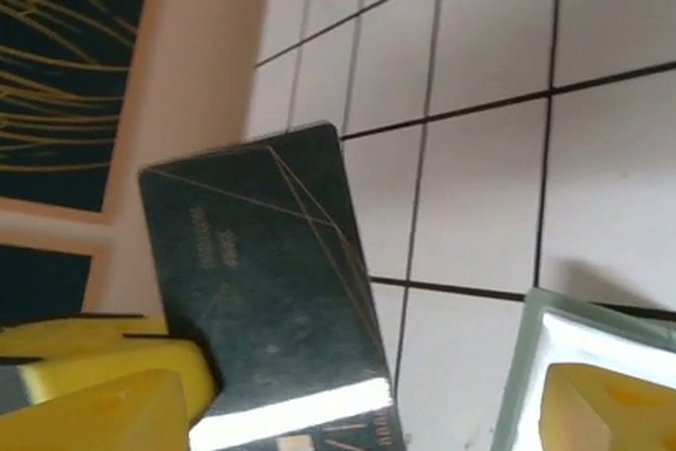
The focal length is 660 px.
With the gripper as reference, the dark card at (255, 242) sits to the left.
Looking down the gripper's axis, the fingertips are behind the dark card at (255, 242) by 60 millimeters.
